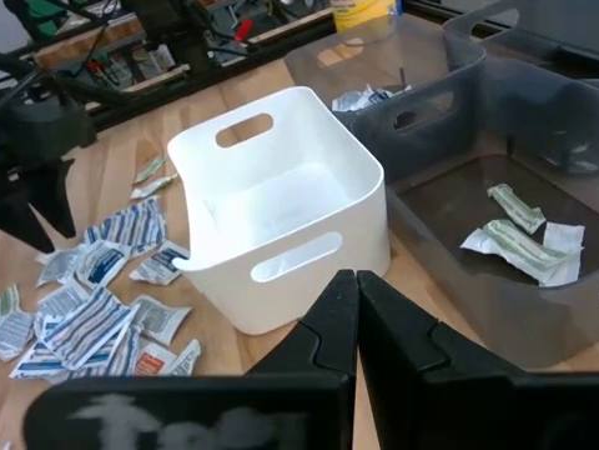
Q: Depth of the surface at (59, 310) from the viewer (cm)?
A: Roughly 36.1 cm
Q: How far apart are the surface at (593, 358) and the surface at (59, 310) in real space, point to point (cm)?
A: Roughly 39.4 cm
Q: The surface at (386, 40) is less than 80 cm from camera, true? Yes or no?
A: Yes
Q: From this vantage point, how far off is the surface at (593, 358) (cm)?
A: Roughly 20.2 cm
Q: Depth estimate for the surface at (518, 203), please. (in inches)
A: Roughly 11.1 in
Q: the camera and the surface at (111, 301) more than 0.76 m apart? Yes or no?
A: No
